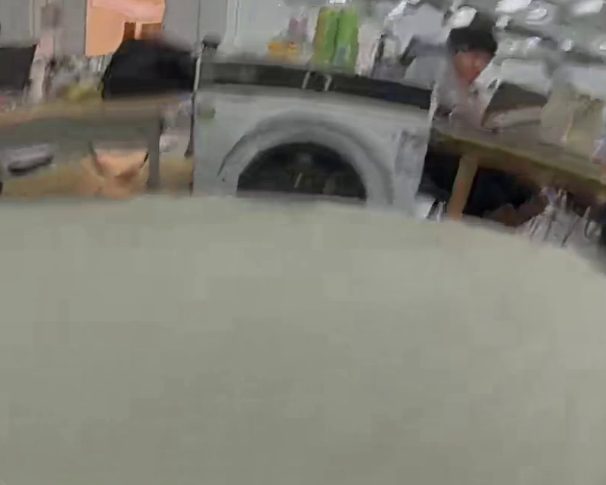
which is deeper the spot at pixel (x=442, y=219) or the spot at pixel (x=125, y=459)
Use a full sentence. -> When the spot at pixel (x=442, y=219) and the spot at pixel (x=125, y=459) are compared by camera distance, the farther is the spot at pixel (x=442, y=219).
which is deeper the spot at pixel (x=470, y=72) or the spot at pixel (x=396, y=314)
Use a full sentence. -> When the spot at pixel (x=470, y=72) and the spot at pixel (x=396, y=314) are compared by camera distance, the farther is the spot at pixel (x=470, y=72).
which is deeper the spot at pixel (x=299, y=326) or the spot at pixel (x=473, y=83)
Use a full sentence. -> When the spot at pixel (x=299, y=326) and the spot at pixel (x=473, y=83) are compared by camera distance, the farther is the spot at pixel (x=473, y=83).
